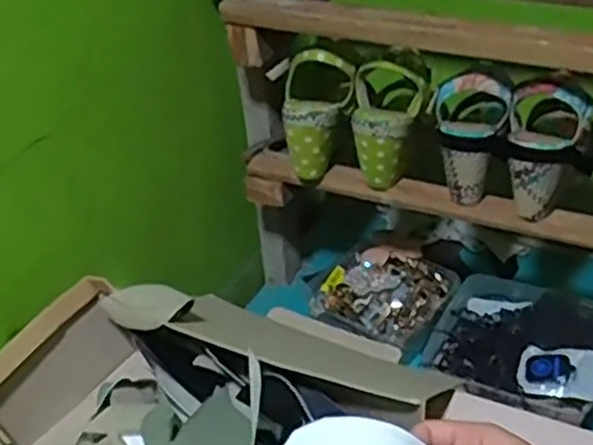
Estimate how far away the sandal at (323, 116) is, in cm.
84.5
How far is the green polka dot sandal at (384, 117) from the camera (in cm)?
82.9
